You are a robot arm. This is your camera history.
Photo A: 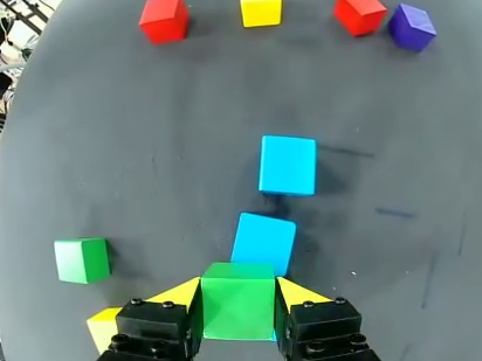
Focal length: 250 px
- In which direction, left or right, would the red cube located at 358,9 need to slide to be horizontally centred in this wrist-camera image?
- left
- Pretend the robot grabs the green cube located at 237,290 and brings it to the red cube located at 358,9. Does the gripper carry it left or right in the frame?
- right
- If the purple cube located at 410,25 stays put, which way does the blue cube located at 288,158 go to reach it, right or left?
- right
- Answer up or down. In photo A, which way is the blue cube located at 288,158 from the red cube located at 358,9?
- down
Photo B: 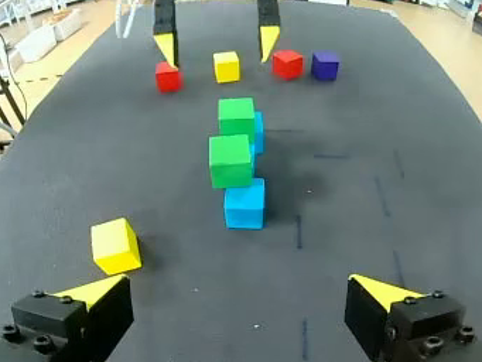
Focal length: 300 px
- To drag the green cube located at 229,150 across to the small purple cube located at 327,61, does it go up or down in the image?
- up
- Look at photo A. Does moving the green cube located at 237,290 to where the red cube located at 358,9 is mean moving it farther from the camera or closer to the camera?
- farther
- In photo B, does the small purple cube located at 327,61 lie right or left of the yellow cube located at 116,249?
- right
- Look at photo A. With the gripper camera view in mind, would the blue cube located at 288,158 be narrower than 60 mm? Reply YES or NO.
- YES
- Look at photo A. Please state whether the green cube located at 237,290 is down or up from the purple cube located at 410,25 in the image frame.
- down
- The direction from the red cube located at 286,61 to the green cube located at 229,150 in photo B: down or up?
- down
